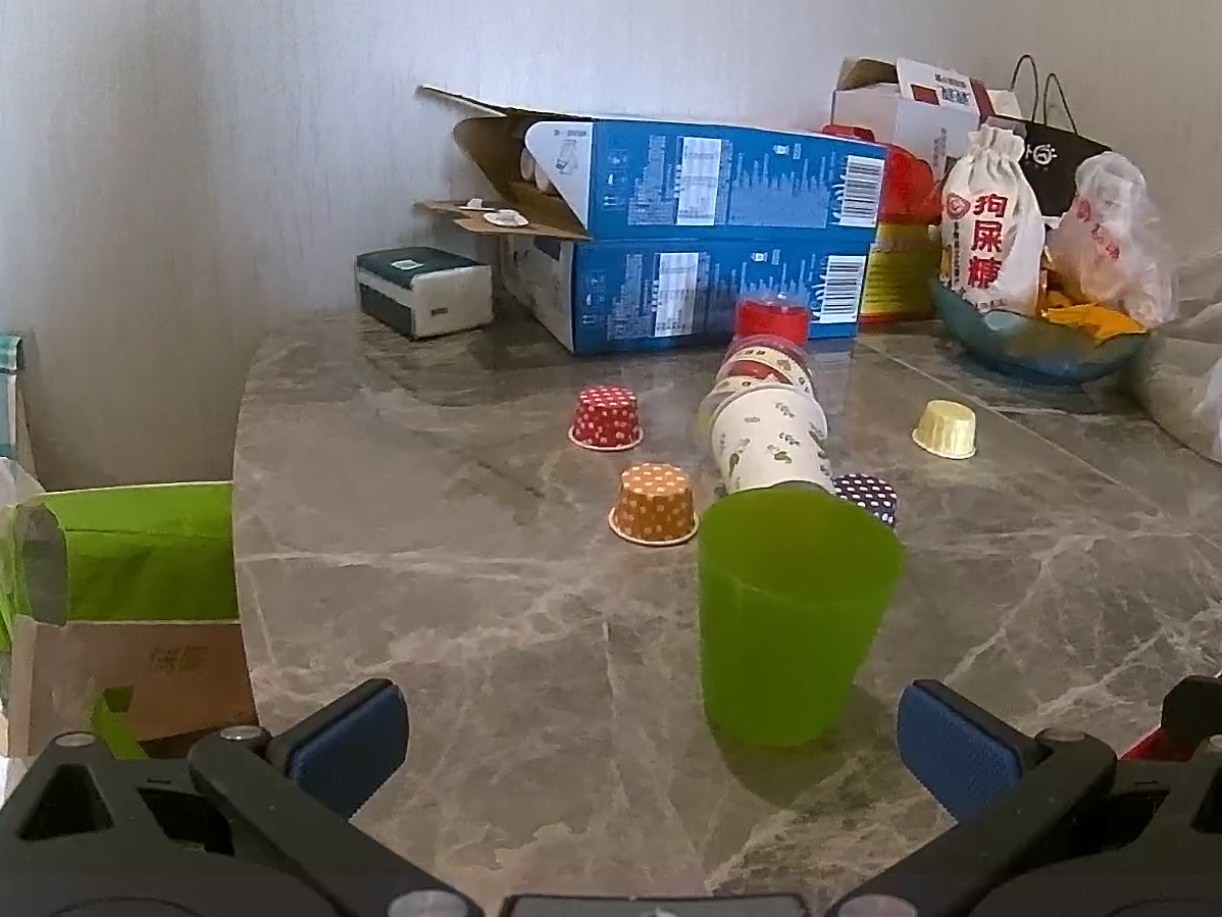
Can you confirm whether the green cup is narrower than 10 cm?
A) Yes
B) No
A
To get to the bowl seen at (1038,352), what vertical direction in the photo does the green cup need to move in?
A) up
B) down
A
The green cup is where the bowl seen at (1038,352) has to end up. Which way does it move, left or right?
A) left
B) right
A
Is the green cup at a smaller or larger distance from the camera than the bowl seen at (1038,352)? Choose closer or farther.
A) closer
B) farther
A
